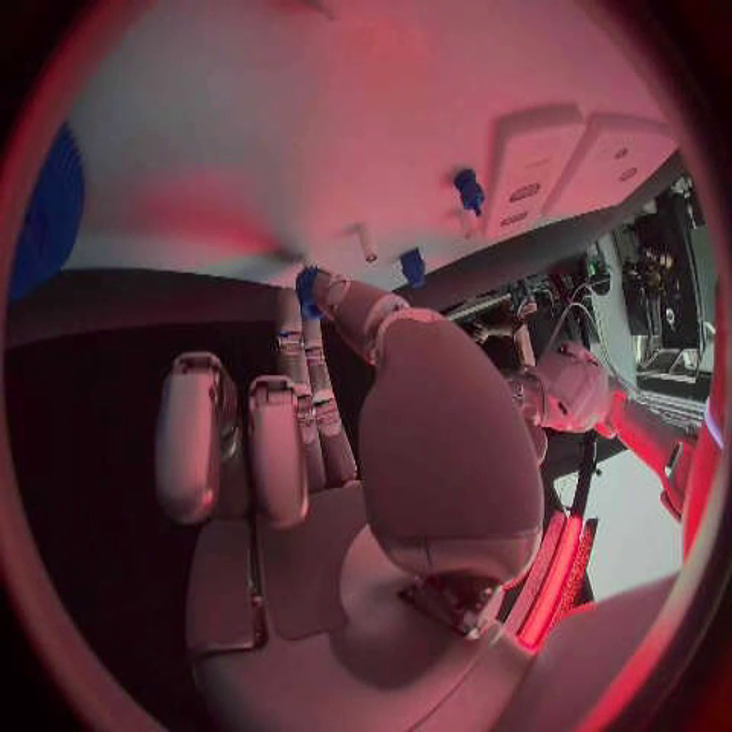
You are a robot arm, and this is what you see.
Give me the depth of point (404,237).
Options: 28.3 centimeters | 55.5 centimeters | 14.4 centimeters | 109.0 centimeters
14.4 centimeters
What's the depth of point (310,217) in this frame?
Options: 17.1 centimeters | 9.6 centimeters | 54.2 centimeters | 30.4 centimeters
9.6 centimeters
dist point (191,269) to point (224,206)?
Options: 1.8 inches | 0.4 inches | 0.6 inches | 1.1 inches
1.8 inches
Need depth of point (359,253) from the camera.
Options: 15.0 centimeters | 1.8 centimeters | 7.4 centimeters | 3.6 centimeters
15.0 centimeters
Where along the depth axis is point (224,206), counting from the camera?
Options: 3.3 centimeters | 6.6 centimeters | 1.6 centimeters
6.6 centimeters
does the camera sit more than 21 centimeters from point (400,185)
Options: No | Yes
No
